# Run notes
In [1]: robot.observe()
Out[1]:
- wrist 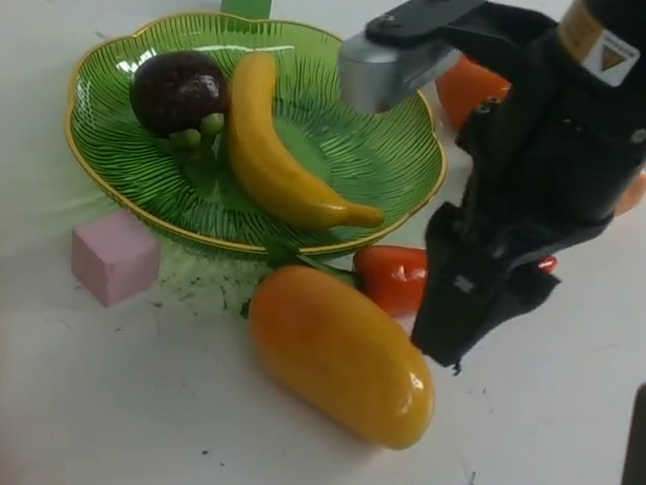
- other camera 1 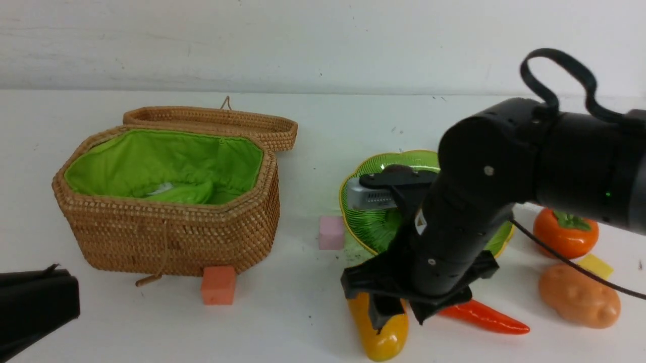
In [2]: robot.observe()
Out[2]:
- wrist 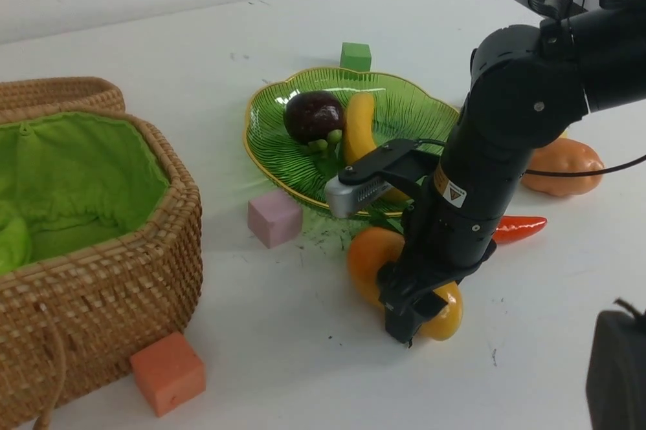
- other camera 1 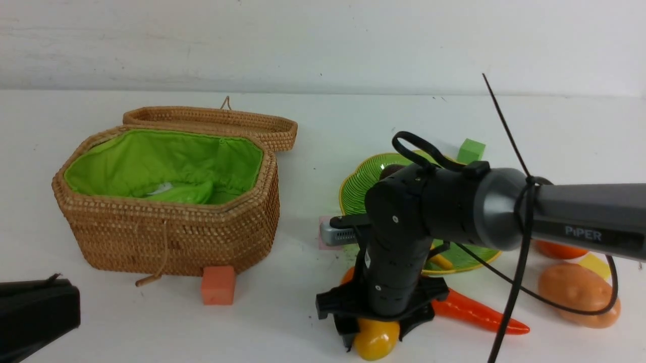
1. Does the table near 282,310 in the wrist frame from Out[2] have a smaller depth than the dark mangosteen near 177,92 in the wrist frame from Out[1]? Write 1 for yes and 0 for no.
1
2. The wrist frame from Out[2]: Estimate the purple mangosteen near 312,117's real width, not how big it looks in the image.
6 cm.
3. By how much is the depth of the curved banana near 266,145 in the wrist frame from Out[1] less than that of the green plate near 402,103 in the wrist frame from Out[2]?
10 cm.
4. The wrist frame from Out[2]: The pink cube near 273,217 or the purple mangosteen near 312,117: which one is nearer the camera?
The pink cube.
